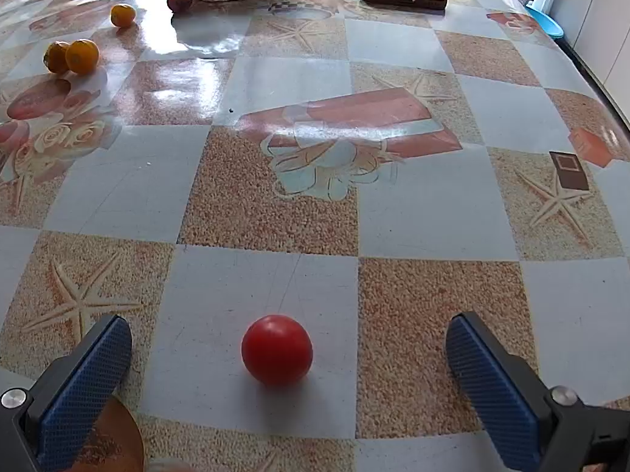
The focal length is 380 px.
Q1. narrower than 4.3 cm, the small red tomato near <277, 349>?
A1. yes

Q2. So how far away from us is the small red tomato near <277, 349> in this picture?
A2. 9.5 cm

